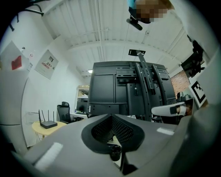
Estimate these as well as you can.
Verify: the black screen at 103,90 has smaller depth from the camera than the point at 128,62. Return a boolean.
true
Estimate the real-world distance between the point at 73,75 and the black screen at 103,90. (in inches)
About 87.7 inches apart.
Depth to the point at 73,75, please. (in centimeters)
Its depth is about 200.1 centimeters.
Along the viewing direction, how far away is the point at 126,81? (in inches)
About 21.5 inches from the camera.
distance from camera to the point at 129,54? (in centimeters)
Looks like 69.1 centimeters.
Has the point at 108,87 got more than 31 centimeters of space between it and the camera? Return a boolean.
true
